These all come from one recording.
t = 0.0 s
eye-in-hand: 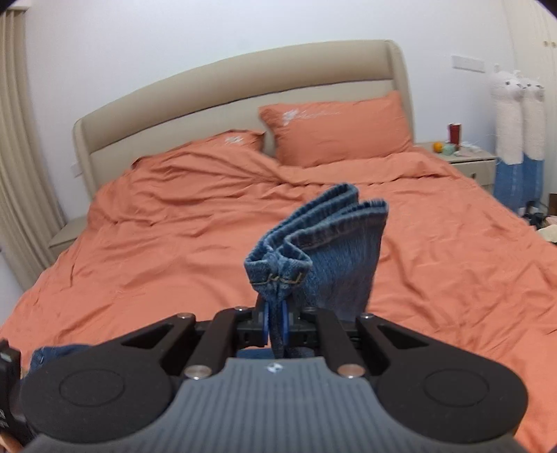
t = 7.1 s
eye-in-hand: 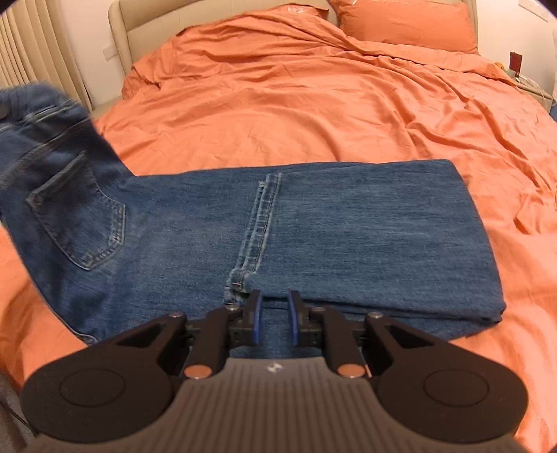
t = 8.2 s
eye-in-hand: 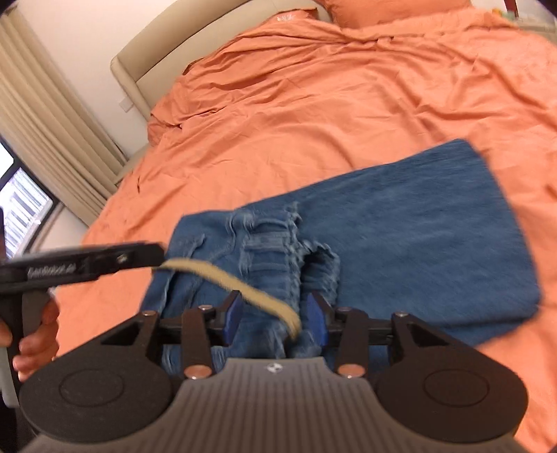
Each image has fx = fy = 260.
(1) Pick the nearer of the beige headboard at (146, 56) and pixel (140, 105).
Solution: The beige headboard at (146, 56)
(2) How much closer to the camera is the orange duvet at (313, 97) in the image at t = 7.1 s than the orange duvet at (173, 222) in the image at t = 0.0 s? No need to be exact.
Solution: 17 inches
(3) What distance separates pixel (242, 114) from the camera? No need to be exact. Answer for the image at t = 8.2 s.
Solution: Roughly 27 inches
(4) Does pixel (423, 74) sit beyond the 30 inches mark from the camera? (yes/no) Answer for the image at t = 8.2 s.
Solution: No
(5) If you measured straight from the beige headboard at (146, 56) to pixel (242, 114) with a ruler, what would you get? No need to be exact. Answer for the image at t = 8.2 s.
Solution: Roughly 44 inches
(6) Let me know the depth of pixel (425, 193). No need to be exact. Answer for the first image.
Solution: Roughly 31 inches
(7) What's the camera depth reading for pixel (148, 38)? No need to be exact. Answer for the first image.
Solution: Roughly 43 inches
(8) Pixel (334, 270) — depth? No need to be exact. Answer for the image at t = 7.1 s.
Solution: Roughly 9 inches
